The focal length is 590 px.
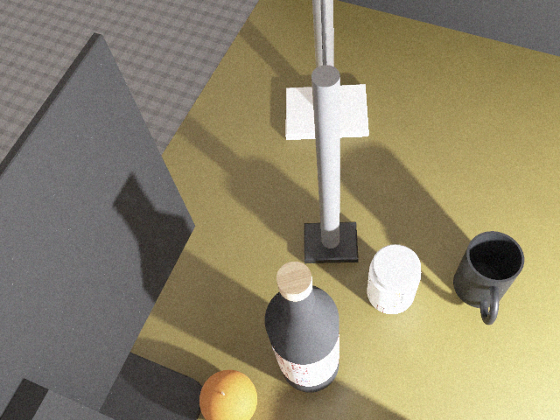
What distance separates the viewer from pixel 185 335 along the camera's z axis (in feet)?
2.613

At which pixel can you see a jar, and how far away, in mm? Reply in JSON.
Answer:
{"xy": [393, 278], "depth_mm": 705}

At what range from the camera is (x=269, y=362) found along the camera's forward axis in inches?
30.29

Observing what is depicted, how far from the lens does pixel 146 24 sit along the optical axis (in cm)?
196.4

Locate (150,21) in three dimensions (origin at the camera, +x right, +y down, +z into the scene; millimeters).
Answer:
(-434, -630, 1970)

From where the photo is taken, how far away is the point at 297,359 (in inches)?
23.47

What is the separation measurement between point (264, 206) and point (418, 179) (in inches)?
9.13

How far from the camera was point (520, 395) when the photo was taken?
724mm

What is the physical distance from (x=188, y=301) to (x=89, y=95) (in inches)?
16.26

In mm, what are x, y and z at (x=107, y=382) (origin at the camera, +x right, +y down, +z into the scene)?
(-192, 192, 656)

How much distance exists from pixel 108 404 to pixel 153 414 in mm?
61

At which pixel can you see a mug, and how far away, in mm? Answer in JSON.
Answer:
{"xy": [492, 263], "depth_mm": 792}

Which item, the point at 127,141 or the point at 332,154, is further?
the point at 332,154

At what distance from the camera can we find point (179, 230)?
71.5cm

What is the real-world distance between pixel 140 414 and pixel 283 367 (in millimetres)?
212

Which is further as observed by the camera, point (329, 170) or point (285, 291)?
point (329, 170)

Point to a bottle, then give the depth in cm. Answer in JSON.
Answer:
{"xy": [304, 330], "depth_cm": 55.9}

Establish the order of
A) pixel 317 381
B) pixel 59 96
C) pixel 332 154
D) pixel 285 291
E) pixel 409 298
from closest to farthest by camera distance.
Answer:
pixel 59 96, pixel 285 291, pixel 332 154, pixel 317 381, pixel 409 298

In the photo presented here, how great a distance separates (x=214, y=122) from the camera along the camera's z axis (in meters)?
0.959

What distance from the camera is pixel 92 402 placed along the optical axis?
0.637 meters
